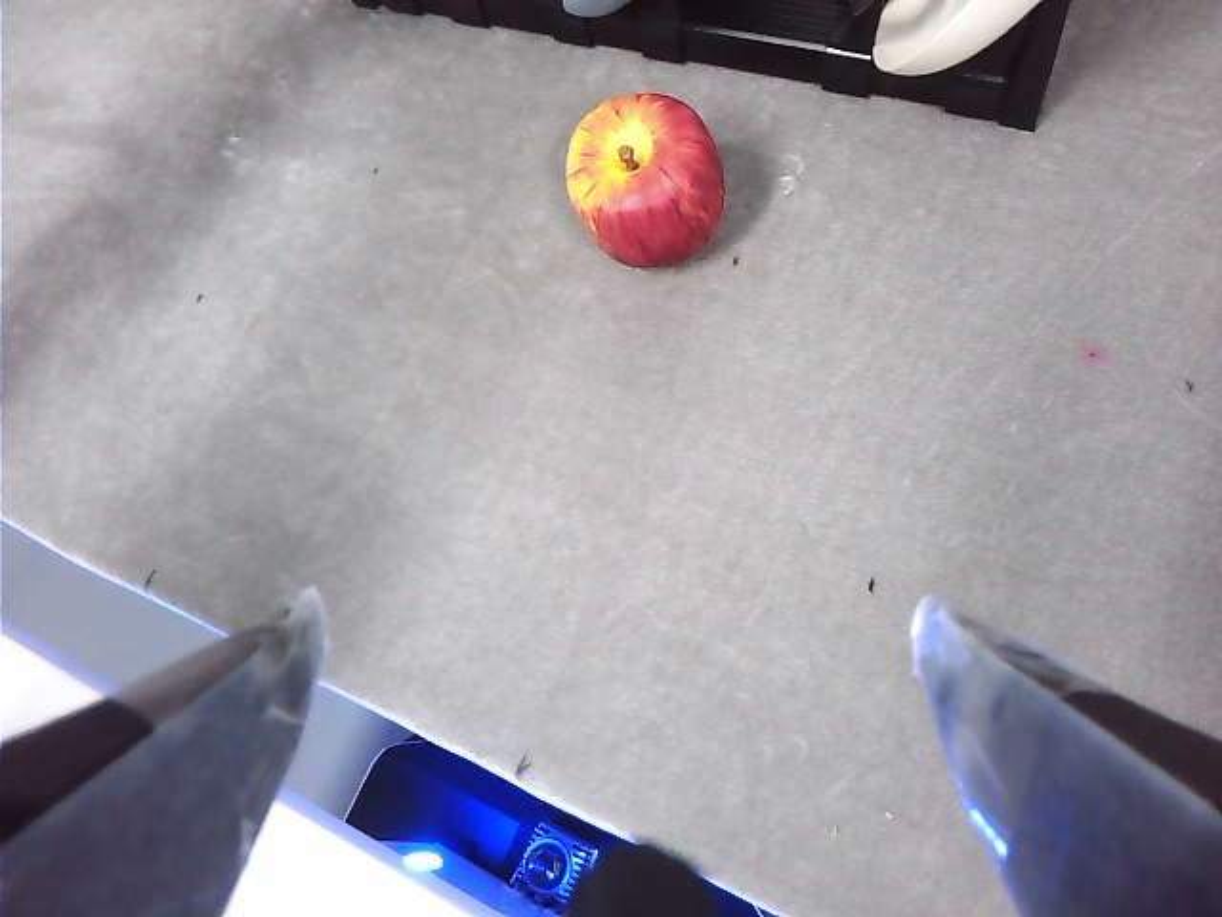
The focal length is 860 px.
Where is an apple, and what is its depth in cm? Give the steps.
Pixel: (642, 167)
Edges: (644, 94), (644, 266)
Size in pixels = 266 − 94 = 172 px
Physical size ≈ 7.3 cm
Depth = focal length × physical size / size in pixels = 860 × 7.3 / 172 = 36.5 cm
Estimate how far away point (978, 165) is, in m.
0.399
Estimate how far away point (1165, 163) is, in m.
0.379
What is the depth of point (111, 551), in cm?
44.2
